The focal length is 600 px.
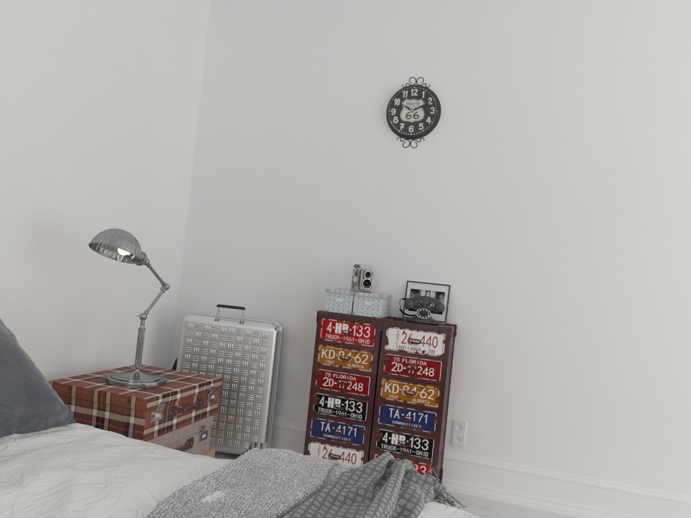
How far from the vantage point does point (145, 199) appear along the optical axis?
11.5 ft

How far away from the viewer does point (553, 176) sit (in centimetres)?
331

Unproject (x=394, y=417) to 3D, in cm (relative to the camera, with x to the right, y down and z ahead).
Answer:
(26, 85, 321)

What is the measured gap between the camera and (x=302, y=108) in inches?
148

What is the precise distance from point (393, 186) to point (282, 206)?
721mm

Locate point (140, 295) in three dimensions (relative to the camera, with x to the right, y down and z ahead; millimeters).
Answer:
(-1218, 214, 3549)

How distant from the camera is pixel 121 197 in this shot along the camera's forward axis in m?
3.31

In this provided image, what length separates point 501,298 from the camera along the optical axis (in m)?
3.36

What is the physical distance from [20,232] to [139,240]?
0.86 metres

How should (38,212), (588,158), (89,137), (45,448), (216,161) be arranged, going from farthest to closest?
(216,161) > (588,158) > (89,137) > (38,212) > (45,448)

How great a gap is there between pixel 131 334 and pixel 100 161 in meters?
1.03

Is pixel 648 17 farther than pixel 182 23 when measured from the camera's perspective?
No

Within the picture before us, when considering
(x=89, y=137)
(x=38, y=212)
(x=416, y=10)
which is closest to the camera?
(x=38, y=212)

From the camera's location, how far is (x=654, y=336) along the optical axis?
10.3 feet

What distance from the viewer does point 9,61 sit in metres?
2.54

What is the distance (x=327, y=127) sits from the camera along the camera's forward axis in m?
3.71

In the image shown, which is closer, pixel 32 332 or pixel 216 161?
pixel 32 332

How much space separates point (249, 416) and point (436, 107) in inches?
82.8

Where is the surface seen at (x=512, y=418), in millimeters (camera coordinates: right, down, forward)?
(924, 883, 3311)

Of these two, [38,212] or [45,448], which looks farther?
[38,212]

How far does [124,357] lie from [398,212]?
71.1 inches

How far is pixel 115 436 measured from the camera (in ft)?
6.71

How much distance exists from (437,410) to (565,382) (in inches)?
28.5
